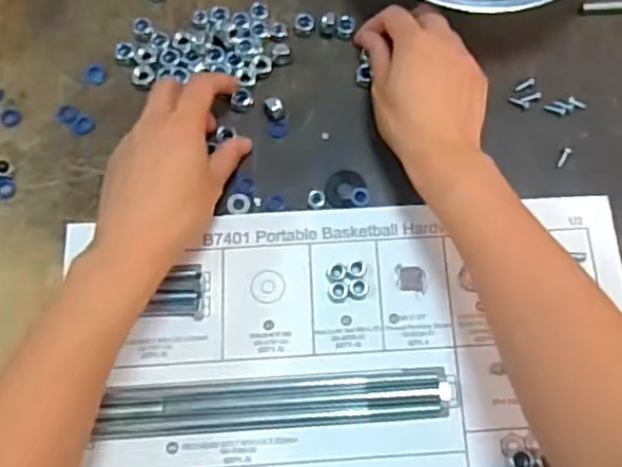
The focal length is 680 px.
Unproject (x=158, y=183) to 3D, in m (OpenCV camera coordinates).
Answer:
(-0.090, -0.030, 0.413)

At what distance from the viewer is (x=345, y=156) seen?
1.628 ft

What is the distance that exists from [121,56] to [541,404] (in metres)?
0.381

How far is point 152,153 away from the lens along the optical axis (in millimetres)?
421

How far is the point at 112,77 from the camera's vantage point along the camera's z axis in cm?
52.3

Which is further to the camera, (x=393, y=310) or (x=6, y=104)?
(x=6, y=104)

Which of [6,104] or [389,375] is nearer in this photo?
[389,375]

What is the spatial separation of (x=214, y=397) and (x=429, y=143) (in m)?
0.214

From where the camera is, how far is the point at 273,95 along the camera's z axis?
50.8 centimetres

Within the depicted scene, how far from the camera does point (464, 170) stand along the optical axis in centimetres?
41.4

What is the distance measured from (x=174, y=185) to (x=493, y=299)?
19.9 cm

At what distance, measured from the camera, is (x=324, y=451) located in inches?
17.42

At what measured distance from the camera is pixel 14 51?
1.753ft

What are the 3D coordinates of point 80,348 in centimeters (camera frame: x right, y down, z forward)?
(-12.4, 6.1, 38.4)

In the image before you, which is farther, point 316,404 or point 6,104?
point 6,104

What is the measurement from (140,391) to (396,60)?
0.274 metres

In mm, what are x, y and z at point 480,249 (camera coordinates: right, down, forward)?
(99, 9, 394)

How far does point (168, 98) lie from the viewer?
17.59 inches

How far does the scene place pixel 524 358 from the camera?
369mm

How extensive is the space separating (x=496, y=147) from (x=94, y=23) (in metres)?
0.326

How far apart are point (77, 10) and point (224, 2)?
0.378 feet
